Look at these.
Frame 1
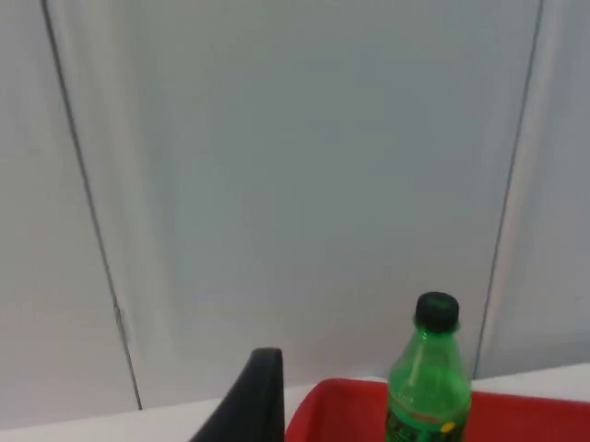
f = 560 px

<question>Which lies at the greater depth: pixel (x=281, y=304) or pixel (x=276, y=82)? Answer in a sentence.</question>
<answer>The farther one is pixel (x=281, y=304).</answer>
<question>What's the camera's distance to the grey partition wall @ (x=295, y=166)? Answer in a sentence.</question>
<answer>It's 0.51 meters away.</answer>
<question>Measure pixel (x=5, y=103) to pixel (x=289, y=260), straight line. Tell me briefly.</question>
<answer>Estimated: 0.28 meters.</answer>
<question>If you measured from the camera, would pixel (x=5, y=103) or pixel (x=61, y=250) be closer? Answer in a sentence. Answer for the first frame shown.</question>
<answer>The nearer one is pixel (x=5, y=103).</answer>
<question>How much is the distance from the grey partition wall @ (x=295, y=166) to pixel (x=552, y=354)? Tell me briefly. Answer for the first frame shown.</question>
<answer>Close to 0.43 meters.</answer>
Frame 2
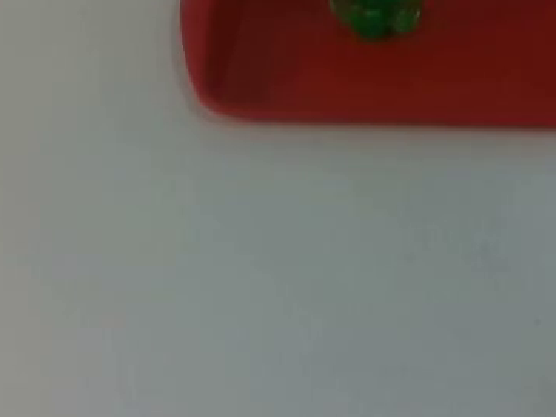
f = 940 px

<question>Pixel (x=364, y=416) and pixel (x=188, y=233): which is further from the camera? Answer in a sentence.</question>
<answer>Pixel (x=188, y=233) sits farther back.</answer>
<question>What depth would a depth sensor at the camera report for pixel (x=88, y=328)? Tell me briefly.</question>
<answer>About 0.49 meters.</answer>
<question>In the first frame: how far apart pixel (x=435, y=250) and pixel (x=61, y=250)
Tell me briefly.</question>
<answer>Estimated: 0.36 meters.</answer>
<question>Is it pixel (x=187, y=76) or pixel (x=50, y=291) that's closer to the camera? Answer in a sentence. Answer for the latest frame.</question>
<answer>I'd say pixel (x=50, y=291).</answer>
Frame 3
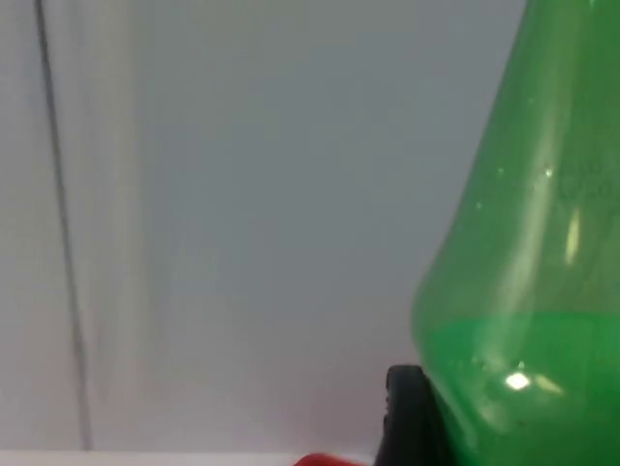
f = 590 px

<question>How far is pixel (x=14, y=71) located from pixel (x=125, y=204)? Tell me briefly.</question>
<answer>~0.10 meters</answer>
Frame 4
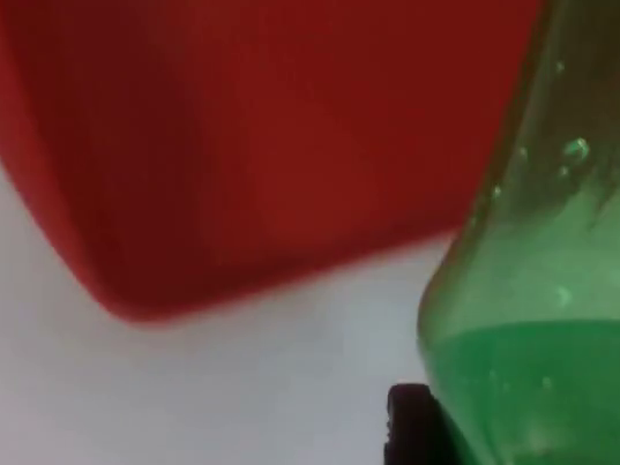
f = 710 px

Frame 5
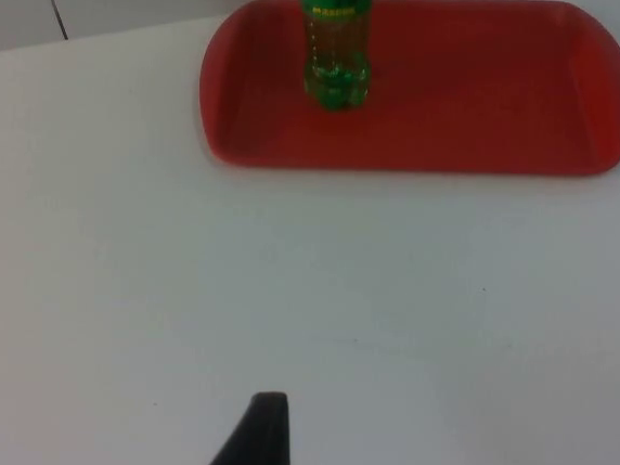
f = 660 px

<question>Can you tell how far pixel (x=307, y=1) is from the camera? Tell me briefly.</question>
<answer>Approximately 0.55 meters.</answer>
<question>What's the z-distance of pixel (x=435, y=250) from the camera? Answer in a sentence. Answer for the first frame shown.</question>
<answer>Pixel (x=435, y=250) sits about 0.59 meters away.</answer>
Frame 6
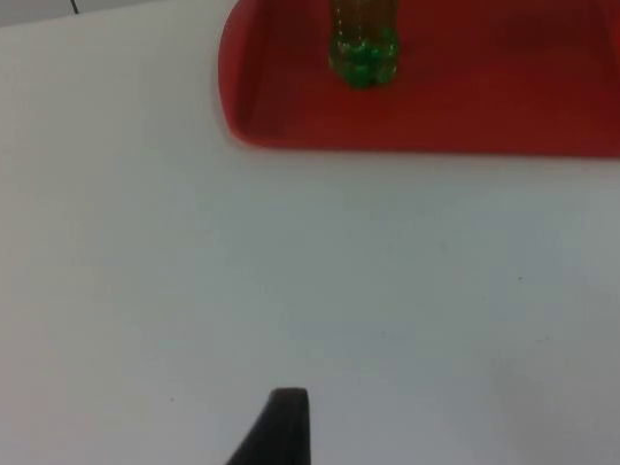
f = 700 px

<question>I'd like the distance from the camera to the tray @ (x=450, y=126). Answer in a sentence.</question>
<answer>The depth is 0.58 meters.</answer>
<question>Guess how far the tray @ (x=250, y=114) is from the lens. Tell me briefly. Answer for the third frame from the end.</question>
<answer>0.26 meters or so.</answer>
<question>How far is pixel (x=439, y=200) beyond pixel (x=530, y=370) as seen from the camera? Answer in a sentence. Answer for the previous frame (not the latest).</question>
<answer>Depth difference is 0.10 meters.</answer>
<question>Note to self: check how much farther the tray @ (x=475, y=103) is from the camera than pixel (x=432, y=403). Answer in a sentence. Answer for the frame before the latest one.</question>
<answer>It's 0.19 meters deeper.</answer>
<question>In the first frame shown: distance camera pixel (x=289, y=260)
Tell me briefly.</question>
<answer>0.56 meters, roughly.</answer>
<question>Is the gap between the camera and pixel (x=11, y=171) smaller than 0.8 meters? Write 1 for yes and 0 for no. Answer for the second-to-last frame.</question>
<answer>1</answer>
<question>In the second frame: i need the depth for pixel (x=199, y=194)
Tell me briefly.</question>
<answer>0.55 meters.</answer>
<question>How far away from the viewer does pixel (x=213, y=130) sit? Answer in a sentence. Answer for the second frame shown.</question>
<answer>I'd estimate 0.58 meters.</answer>
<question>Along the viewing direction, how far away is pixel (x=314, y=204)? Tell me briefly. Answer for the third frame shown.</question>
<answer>Depth: 0.41 meters.</answer>
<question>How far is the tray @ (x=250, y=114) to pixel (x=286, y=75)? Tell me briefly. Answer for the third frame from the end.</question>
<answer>Roughly 0.02 meters in a straight line.</answer>
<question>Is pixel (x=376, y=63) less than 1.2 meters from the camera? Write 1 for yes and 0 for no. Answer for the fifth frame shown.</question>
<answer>1</answer>
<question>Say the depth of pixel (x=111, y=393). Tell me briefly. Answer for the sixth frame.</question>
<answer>About 0.45 meters from the camera.</answer>
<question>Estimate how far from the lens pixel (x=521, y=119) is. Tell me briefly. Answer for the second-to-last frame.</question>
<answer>Approximately 0.61 meters.</answer>
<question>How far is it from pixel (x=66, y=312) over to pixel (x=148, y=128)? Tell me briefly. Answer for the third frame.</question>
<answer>0.17 meters</answer>
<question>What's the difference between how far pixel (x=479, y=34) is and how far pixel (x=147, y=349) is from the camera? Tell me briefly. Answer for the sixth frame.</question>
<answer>By about 0.19 meters.</answer>
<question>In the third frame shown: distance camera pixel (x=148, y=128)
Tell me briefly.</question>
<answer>Close to 0.37 meters.</answer>
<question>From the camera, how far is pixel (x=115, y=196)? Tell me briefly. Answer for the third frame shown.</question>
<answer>0.40 meters, roughly.</answer>
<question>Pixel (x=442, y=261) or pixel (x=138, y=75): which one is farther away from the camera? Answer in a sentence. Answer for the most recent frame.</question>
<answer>It's pixel (x=138, y=75).</answer>
